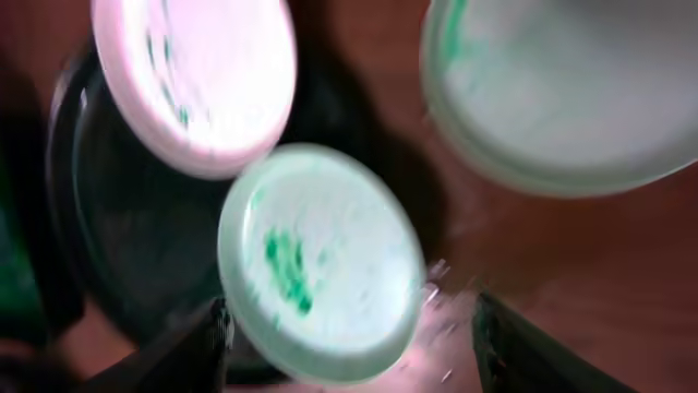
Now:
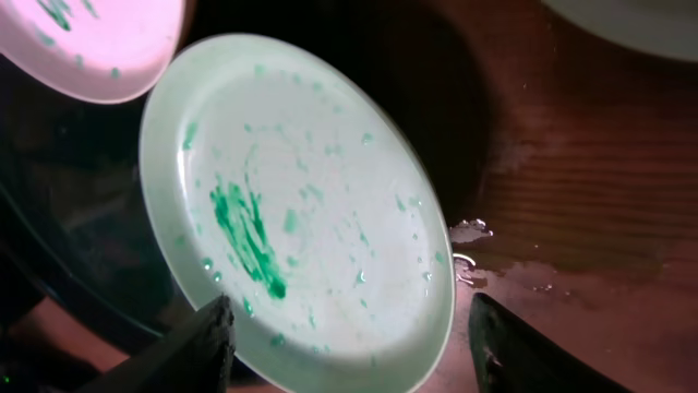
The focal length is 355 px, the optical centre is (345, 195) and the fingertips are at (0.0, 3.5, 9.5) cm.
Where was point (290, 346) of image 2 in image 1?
[309, 351]
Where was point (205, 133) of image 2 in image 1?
[272, 199]
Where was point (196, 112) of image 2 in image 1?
[268, 189]
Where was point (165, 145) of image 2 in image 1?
[240, 203]
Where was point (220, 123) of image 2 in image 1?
[284, 197]
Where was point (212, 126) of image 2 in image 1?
[277, 195]
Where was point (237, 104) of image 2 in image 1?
[298, 186]
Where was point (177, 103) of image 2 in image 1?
[257, 183]
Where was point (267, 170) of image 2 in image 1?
[311, 225]
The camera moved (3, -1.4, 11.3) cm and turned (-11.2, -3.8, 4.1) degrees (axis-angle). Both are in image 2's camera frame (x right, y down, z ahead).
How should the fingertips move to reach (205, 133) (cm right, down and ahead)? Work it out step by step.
Same point in image 1: (272, 199)
Lens distortion: small
Without the rotation = (272, 199) rotated by (11.2, 3.8, -4.1) degrees = (293, 134)
Shift in x = 293 − 205 = 88 px
Pixels from centre = 293 − 345 = -52 px
Depth = (focal length × move right − pixels from centre × move ahead) ÷ shift = (355 × 3 − (-52) × 11.3) ÷ 88 = (1065 − (-587.6)) ÷ 88 = 1652.6 ÷ 88 = 18.8 cm
Right of the camera = (x − centre x) × depth ÷ focal length = (205 − 345) × 18.8 ÷ 355 = -7.4 cm
Down from the camera = (y − centre y) × depth ÷ focal length = (133 − 195) × 18.8 ÷ 355 = -3.3 cm
Offset = (right, down, depth) − fingertips = (-7.4, -3.3, 18.8) − (0.0, 3.5, 9.5) = (-7.4, -6.8, 9.3) cm
Is that point where the fingertips would close? no
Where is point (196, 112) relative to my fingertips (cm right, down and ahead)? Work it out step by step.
Same point in image 1: (268, 189)
Lens distortion: small
Without the rotation = (268, 189) rotated by (11.2, 3.8, -4.1) degrees = (288, 124)
Shift in x = 288 − 196 = 92 px
Pixels from centre = 288 − 345 = -57 px
Depth = (focal length × move right − pixels from centre × move ahead) ÷ shift = (355 × 3 − (-57) × 11.3) ÷ 92 = (1065 − (-644.1)) ÷ 92 = 1709.1 ÷ 92 = 18.6 cm
Right of the camera = (x − centre x) × depth ÷ focal length = (196 − 345) × 18.6 ÷ 355 = -7.8 cm
Down from the camera = (y − centre y) × depth ÷ focal length = (112 − 195) × 18.6 ÷ 355 = -4.3 cm
Offset = (right, down, depth) − fingertips = (-7.8, -4.3, 18.6) − (0.0, 3.5, 9.5) = (-7.8, -7.8, 9.1) cm
Is that point where the fingertips would close? no
